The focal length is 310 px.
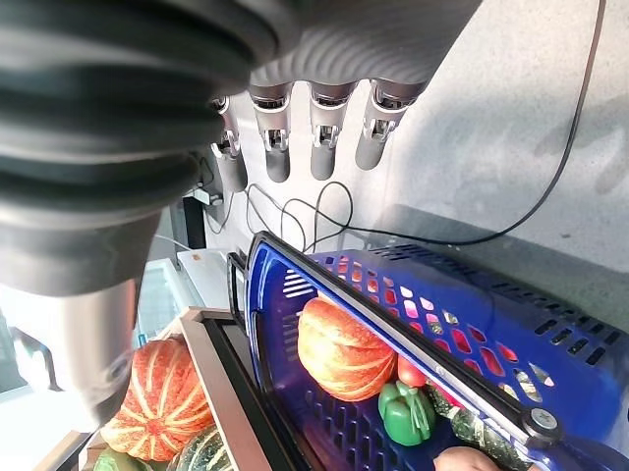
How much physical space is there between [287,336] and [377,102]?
47.4 centimetres

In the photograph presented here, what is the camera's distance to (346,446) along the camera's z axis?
45.5cm

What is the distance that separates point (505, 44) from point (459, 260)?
339mm

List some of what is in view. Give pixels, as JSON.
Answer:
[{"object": "green pepper", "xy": [409, 413]}, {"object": "orange pumpkin", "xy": [339, 347]}]

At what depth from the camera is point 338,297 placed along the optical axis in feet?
0.972

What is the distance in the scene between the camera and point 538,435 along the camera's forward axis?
15.9 cm

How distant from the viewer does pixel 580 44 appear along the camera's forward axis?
0.398m

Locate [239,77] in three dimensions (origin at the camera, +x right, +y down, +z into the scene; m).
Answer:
(-0.012, -0.034, 0.060)

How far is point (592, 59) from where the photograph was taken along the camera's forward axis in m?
0.390

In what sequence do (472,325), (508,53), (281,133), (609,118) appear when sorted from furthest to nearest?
1. (508,53)
2. (609,118)
3. (472,325)
4. (281,133)

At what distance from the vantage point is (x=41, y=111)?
1.59 inches

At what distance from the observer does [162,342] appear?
605 mm

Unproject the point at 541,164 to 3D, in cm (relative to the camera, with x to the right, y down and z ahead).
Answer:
(34.8, -13.1, 45.4)

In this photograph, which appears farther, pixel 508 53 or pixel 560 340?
pixel 508 53

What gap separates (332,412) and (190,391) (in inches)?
9.78

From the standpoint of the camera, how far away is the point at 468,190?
1.782 feet

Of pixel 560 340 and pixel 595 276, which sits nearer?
pixel 560 340

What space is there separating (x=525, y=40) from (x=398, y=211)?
13.02 inches
